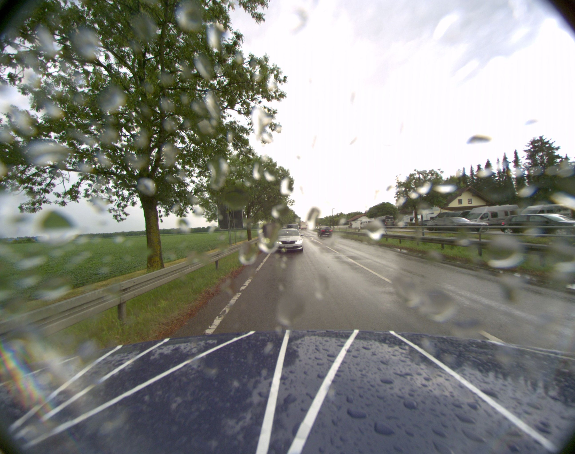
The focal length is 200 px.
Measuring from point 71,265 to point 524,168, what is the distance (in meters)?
74.0

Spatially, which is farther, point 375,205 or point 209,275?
point 375,205

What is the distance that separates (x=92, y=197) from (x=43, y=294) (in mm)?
5321

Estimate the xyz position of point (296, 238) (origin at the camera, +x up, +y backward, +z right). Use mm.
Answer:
(-575, -12550, 509)

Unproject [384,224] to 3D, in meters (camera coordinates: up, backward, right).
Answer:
(0.97, -43.75, 20.75)

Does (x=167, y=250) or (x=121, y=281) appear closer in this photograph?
(x=121, y=281)

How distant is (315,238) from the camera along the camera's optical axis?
25.2m

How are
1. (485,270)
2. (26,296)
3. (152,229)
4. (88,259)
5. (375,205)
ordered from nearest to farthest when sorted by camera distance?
(485,270) → (152,229) → (26,296) → (88,259) → (375,205)

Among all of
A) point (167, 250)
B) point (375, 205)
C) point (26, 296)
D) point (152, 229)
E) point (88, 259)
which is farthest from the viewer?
point (375, 205)

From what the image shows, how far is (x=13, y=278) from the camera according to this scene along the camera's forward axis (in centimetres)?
1455

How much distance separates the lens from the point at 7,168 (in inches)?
187

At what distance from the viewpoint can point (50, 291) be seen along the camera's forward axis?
10455mm

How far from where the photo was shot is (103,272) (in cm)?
1411

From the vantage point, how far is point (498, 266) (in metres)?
7.01

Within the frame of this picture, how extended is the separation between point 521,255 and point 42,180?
15.7 m

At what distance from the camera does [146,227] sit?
28.0 ft

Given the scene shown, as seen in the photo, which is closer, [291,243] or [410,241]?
[291,243]

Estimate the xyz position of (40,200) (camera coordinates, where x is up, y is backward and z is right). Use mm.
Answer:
(948, -6628, -8150)

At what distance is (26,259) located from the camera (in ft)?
92.6

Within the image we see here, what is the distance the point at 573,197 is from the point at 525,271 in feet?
110

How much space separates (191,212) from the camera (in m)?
13.2

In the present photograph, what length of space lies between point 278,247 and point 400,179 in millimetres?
32122

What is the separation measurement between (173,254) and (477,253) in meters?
26.2
